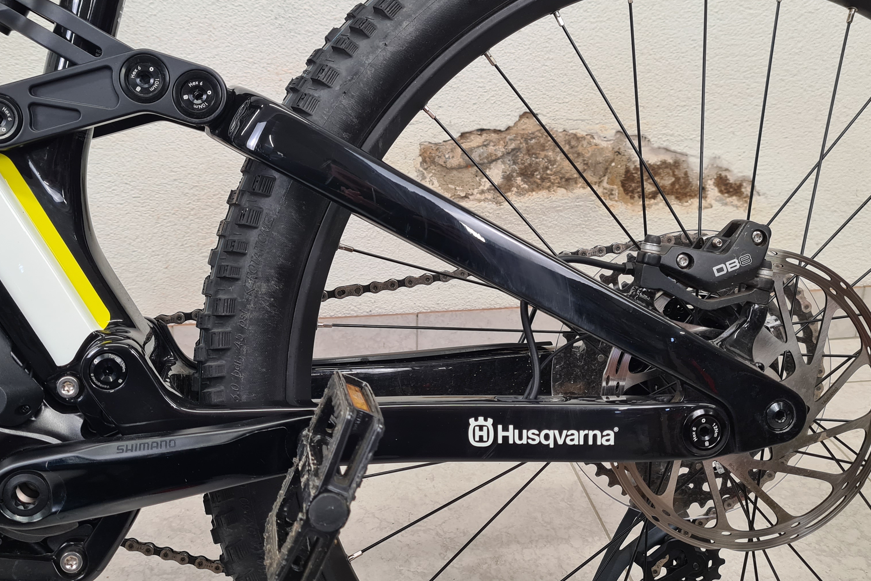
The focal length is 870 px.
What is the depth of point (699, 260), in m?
0.52
